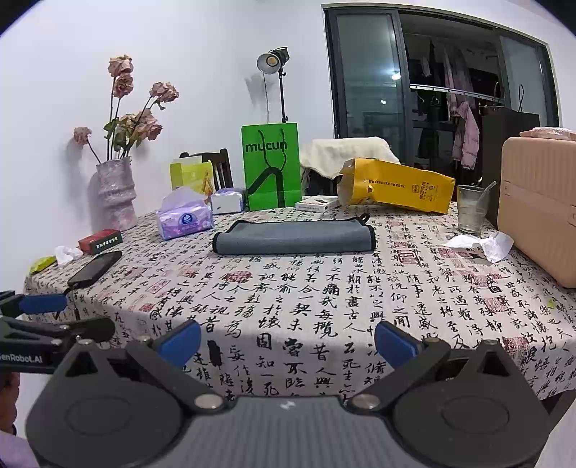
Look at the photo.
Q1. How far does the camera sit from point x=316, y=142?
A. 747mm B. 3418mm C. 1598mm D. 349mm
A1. C

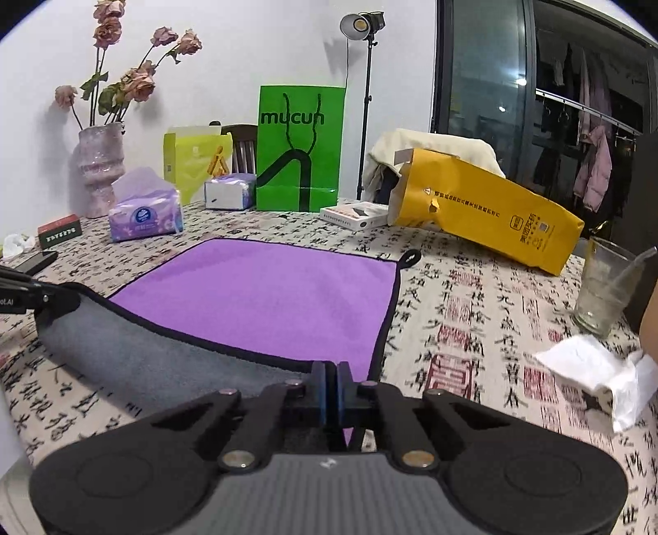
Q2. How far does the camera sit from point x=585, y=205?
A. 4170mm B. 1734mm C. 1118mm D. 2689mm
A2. B

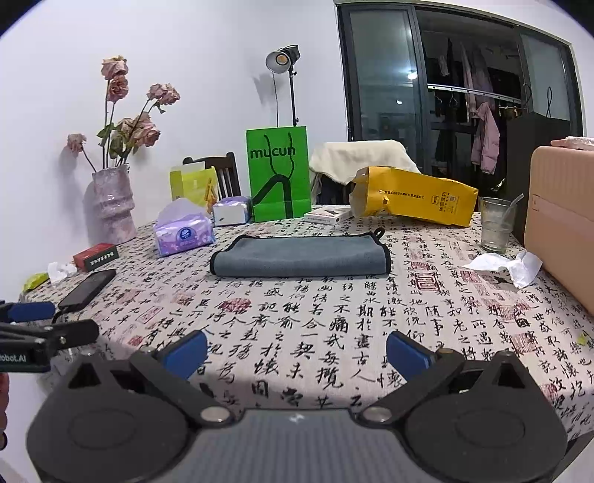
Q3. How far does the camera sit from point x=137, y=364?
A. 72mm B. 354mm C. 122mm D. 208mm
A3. A

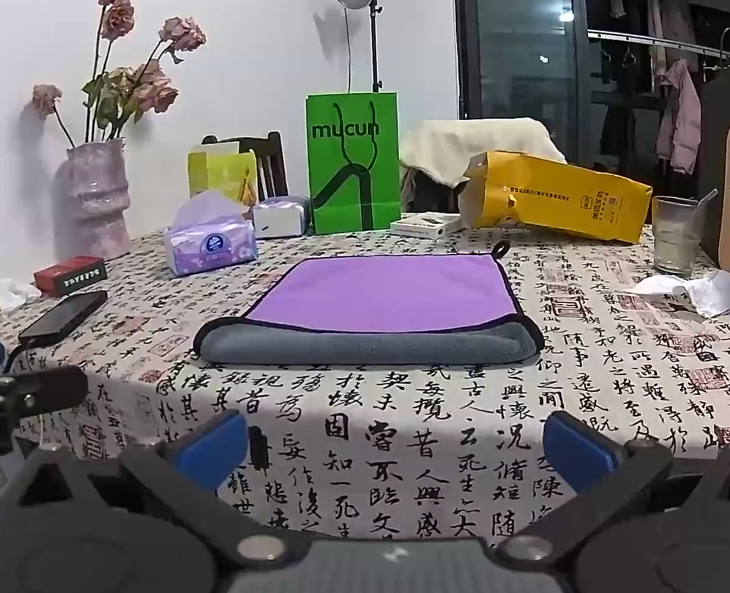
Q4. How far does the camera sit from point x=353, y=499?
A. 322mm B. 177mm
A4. A

